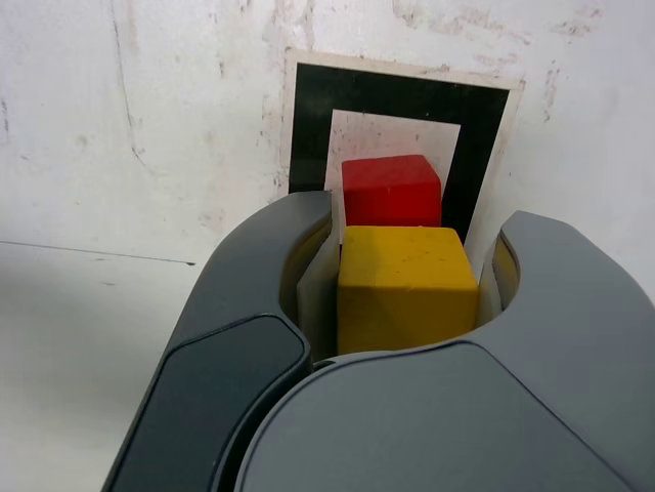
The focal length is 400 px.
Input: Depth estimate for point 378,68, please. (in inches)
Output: about 7 inches
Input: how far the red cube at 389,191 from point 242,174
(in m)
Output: about 0.08 metres
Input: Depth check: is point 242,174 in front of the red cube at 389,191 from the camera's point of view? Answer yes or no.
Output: no
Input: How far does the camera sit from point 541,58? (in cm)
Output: about 17 centimetres
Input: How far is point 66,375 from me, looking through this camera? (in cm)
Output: about 27 centimetres
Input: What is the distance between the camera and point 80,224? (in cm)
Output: about 22 centimetres
